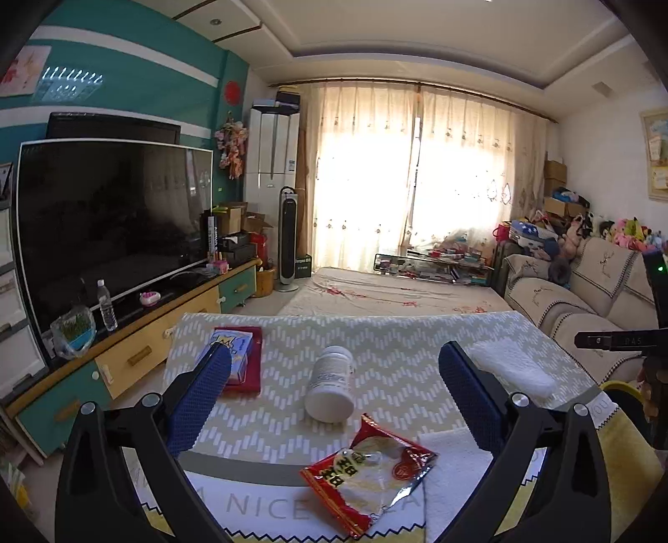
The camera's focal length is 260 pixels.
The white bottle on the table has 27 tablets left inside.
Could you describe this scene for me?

This is a living room with a big TV on a long low cabinet, a teal wall, and bright windows behind patterned curtains. A cloth-covered table in front holds a white bottle, a shiny snack packet and a few other items. On the right there is a pale sofa with a pile of stuffed toys behind it.

how far behind the spot at (x=451, y=472), depth-wise, is the desk at (x=397, y=334)?

My estimate is 0.7 ft.

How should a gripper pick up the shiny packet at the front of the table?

Pinch it gently by a crimped edge so the contents don't get crushed and the wrapper doesn't tear.

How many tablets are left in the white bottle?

There are 27 tablets left in the white bottle.

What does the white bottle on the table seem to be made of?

White plastic

